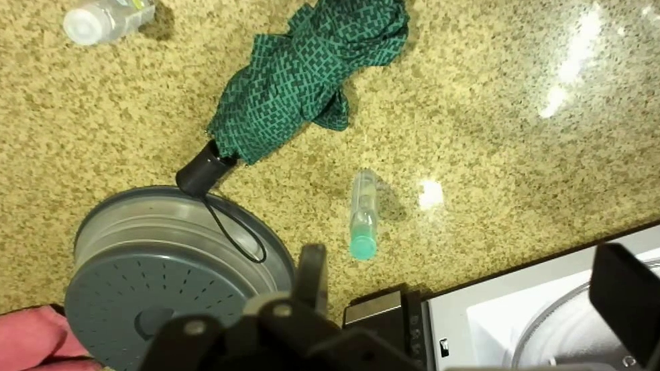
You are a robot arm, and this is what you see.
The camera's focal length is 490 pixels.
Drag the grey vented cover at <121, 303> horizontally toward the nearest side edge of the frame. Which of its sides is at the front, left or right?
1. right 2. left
2
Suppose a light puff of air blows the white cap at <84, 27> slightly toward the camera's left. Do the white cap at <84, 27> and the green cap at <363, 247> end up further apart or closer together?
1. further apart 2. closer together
1
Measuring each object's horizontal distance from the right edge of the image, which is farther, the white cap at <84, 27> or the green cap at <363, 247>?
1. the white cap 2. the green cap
1
